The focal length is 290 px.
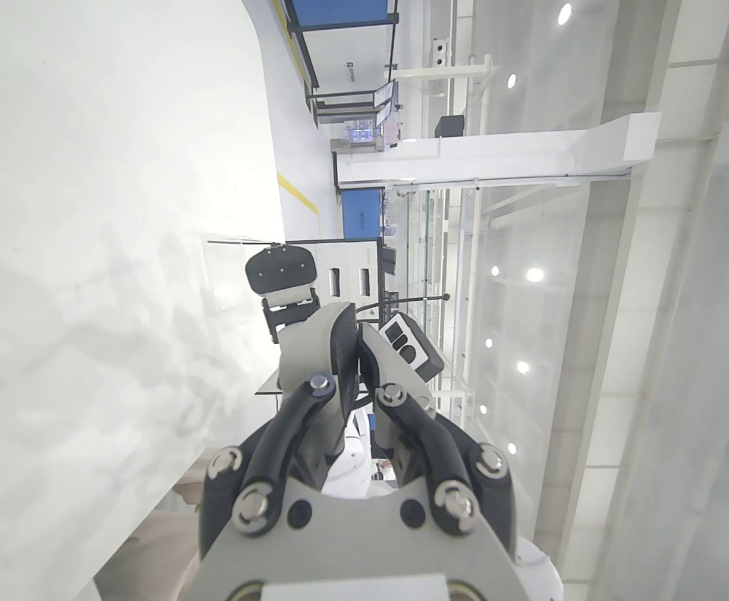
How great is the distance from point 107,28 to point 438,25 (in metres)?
5.255

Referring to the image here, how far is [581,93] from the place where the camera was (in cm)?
295.0

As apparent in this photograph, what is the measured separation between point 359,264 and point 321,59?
2717mm

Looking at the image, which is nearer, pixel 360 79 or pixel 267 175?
pixel 267 175

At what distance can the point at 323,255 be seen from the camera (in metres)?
1.102

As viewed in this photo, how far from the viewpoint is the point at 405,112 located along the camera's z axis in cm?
411.4

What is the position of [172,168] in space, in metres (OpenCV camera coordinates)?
(-0.183, -0.124, 0.259)

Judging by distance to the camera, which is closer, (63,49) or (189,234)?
(63,49)

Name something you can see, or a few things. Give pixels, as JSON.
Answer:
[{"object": "base plate", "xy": [348, 550]}]

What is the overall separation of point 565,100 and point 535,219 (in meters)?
1.256

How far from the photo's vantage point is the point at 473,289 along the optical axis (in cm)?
469.0

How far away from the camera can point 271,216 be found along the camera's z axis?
1.593 feet

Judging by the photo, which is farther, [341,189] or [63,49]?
[341,189]

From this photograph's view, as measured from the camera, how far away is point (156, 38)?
245 mm

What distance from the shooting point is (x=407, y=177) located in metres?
3.883

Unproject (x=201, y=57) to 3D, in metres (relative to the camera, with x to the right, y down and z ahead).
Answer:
(-0.183, -0.271, 0.313)

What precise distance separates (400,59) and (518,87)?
5.225 feet

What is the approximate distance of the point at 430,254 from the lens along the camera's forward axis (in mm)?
4973
